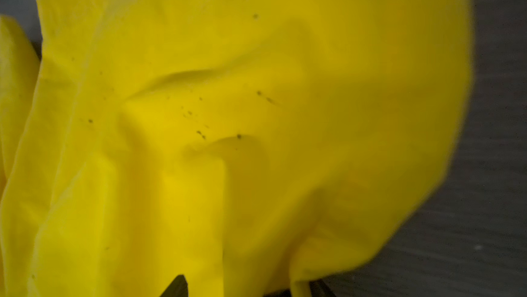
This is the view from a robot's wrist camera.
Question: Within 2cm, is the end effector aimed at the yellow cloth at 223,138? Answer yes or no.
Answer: No.

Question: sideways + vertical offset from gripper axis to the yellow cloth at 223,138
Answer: Move 0.013m left and 0.051m up.

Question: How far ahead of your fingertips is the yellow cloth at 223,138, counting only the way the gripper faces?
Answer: That'd be 0.046m.

